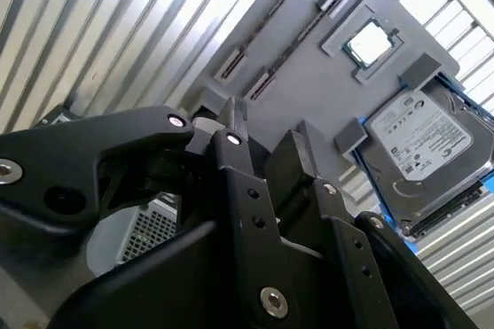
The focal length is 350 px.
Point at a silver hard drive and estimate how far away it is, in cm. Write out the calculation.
Pixel: (417, 144)
Endpoints: (379, 194), (477, 113)
Size in the image = √((477 − 379)² + (194 − 113)²) = 127 px
True size ≈ 10.1 cm
Distance = focal length × true size / size in the image = 350 × 10.1 / 127 = 27.8 cm
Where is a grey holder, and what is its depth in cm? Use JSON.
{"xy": [301, 90], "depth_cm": 36.7}
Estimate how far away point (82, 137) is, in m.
0.08
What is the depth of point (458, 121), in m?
0.28
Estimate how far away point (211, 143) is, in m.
0.11
